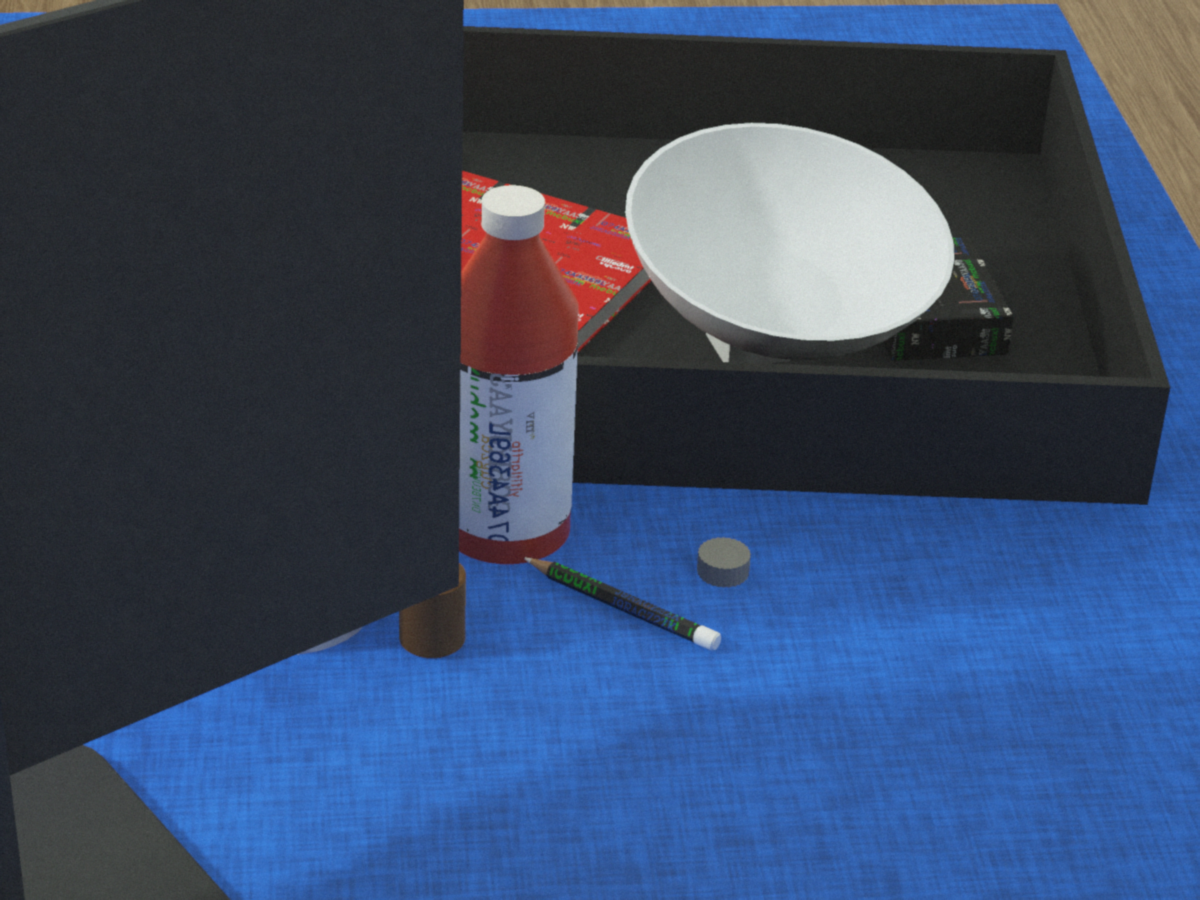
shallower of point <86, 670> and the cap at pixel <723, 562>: Point <86, 670>
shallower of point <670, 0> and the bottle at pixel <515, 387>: The bottle at pixel <515, 387>
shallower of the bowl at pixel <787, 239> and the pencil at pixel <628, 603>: The pencil
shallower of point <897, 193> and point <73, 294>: Point <73, 294>
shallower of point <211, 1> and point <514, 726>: Point <211, 1>
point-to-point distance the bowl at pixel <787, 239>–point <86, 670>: 1.9 ft
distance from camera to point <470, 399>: 4.2 ft
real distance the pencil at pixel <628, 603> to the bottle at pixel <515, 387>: 0.4 ft
